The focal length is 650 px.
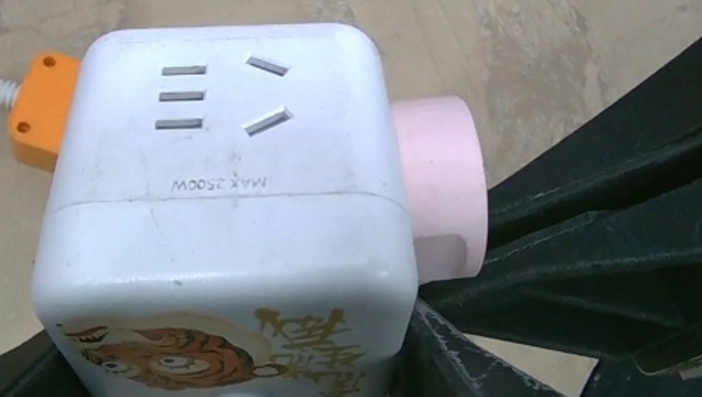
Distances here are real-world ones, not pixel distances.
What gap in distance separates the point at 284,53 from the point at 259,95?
10 millimetres

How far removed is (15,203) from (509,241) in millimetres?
245

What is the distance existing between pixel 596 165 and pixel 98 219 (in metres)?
0.111

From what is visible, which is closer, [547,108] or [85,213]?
[85,213]

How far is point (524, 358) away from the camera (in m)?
0.411

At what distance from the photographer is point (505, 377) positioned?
0.327 feet

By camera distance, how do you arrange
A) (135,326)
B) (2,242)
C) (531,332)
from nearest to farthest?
(135,326) < (531,332) < (2,242)

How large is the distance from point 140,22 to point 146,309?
0.310 meters

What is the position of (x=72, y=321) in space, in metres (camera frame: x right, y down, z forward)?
(-0.039, 0.017, 0.087)

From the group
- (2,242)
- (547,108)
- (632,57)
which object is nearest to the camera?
(2,242)

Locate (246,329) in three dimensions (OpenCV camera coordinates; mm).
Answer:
(-15, 19, 95)

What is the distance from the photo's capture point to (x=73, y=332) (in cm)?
9.0

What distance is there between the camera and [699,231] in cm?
14.0

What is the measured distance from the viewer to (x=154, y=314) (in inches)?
3.49

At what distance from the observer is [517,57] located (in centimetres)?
48.9

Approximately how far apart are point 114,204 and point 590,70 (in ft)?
1.609

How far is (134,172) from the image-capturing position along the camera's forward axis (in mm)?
95

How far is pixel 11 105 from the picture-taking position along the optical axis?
309 millimetres

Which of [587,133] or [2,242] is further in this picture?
[2,242]

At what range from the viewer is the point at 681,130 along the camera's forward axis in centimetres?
14.6

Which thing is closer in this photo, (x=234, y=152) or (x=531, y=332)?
(x=234, y=152)

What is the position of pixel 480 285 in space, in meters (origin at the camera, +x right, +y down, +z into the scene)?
(0.030, 0.020, 0.155)

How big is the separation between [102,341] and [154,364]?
11 mm
